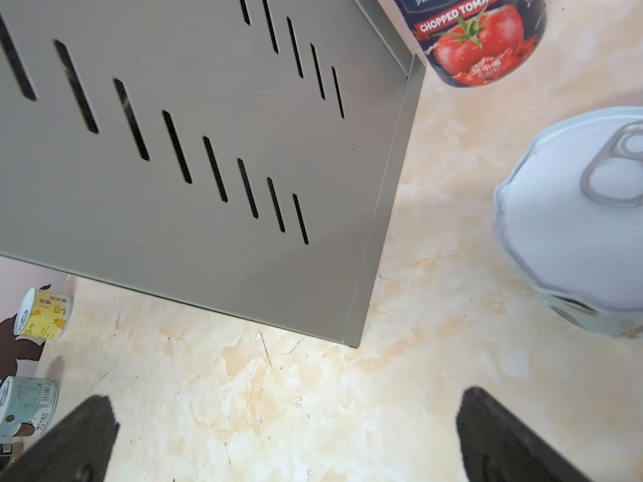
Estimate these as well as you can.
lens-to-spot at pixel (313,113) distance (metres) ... 0.197
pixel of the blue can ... (634,217)
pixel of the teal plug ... No teal plug in this image.
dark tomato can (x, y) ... (462,2)
